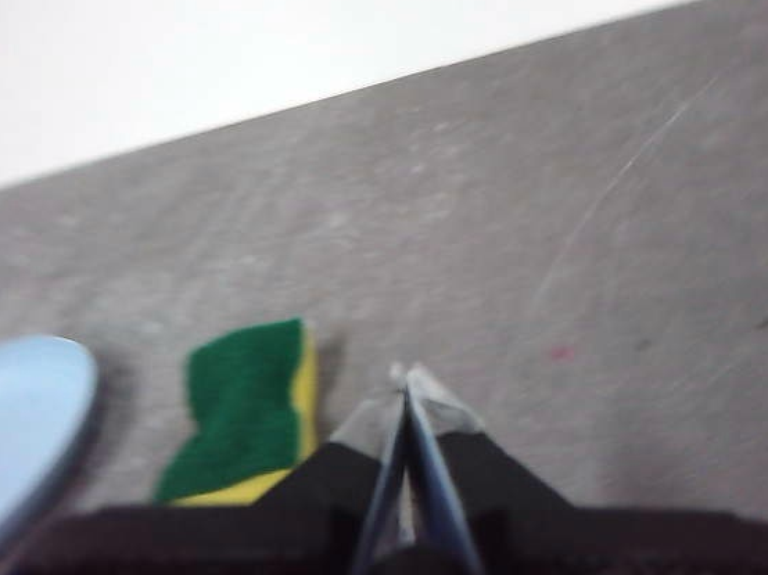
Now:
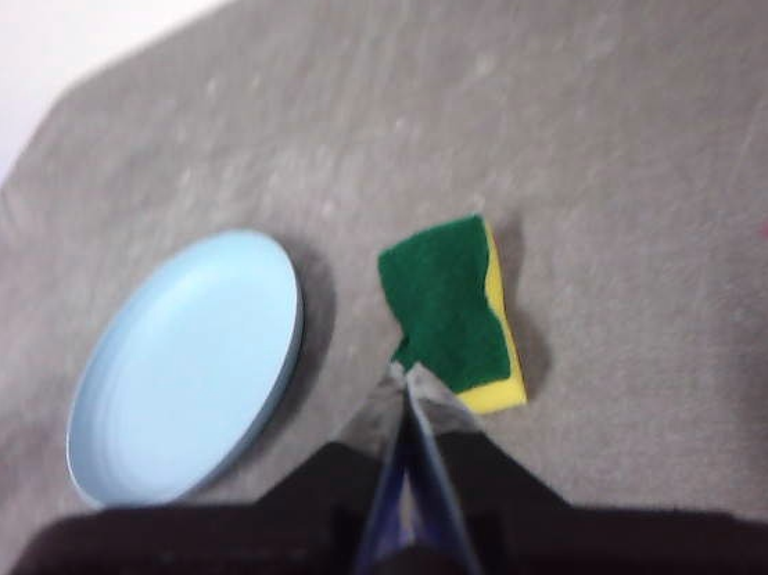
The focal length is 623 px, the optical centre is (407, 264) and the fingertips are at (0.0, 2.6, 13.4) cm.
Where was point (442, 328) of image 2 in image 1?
[238, 418]
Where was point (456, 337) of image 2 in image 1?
[250, 427]
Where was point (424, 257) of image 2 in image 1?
[236, 353]
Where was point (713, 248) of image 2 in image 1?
[509, 366]
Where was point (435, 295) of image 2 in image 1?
[239, 388]
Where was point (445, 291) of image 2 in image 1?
[250, 384]
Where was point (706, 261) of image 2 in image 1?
[502, 376]
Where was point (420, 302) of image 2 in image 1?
[222, 395]
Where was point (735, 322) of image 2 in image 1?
[525, 425]
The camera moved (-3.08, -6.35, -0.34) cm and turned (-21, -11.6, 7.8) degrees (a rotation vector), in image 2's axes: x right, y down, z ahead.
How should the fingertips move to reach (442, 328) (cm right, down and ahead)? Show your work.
In image 1: (238, 418)
Lens distortion: small
Corrected for the turn = (238, 418) rotated by (21, 11.6, -7.8) degrees = (377, 197)
Shift in y = 197 − 328 = -131 px
Pixels from centre = 197 − 264 = -67 px
Depth = (focal length × move down − pixels from centre × move ahead) ÷ shift = (623 × (-6.35) − (-67) × (-0.34)) ÷ (-131) = (-3956.05 − 22.78) ÷ (-131) = -3978.83 ÷ (-131) = 30.4 cm
Right of the camera = (x − centre x) × depth ÷ focal length = (442 − 407) × 30.4 ÷ 623 = 1.7 cm
Down from the camera = (y − centre y) × depth ÷ focal length = (328 − 264) × 30.4 ÷ 623 = 3.1 cm
From the fingertips = (right, down, depth) − fingertips = (1.7, 3.1, 30.4) − (0.0, 2.6, 13.4) = (1.7, 0.5, 17.0) cm
Between the fingers? no
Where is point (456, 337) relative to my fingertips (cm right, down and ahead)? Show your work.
In image 1: (250, 427)
Lens distortion: small
Corrected for the turn = (250, 427) rotated by (21, 11.6, -7.8) degrees = (390, 204)
Shift in y = 204 − 337 = -133 px
Pixels from centre = 204 − 264 = -60 px
Depth = (focal length × move down − pixels from centre × move ahead) ÷ shift = (623 × (-6.35) − (-60) × (-0.34)) ÷ (-133) = (-3956.05 − 20.4) ÷ (-133) = -3976.45 ÷ (-133) = 29.9 cm
Right of the camera = (x − centre x) × depth ÷ focal length = (456 − 407) × 29.9 ÷ 623 = 2.4 cm
Down from the camera = (y − centre y) × depth ÷ focal length = (337 − 264) × 29.9 ÷ 623 = 3.5 cm
From the fingertips = (right, down, depth) − fingertips = (2.4, 3.5, 29.9) − (0.0, 2.6, 13.4) = (2.4, 0.9, 16.5) cm
Between the fingers? no
